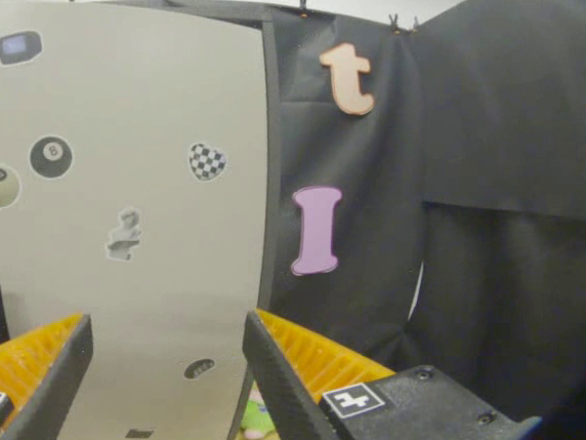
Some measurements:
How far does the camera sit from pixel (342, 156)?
Along the camera's viewing axis, pixel (342, 156) is 39.0 inches out.

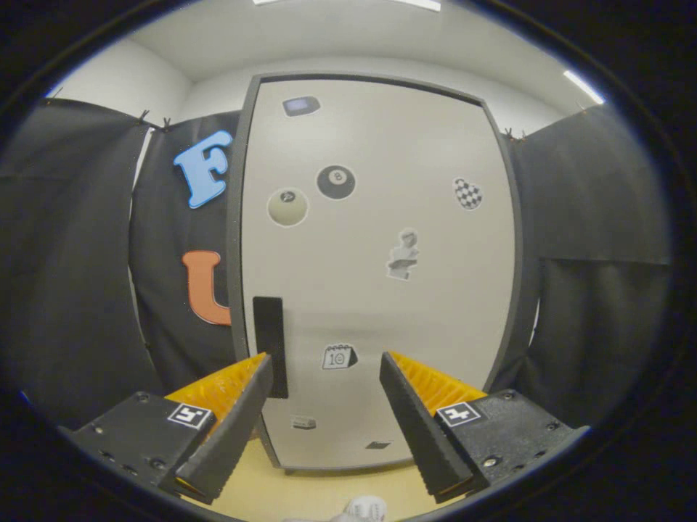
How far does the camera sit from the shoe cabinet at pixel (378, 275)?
Along the camera's viewing axis, the shoe cabinet at pixel (378, 275) is 10.7 inches out.

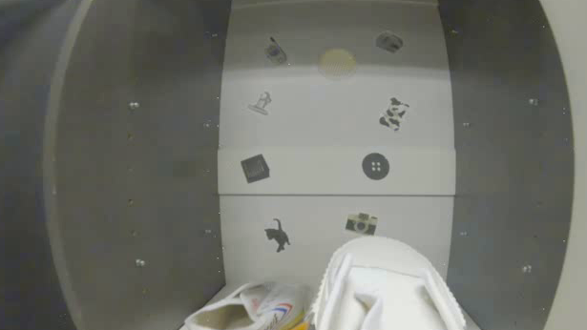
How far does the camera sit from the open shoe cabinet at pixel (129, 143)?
Along the camera's viewing axis, the open shoe cabinet at pixel (129, 143) is 10.3 inches out.

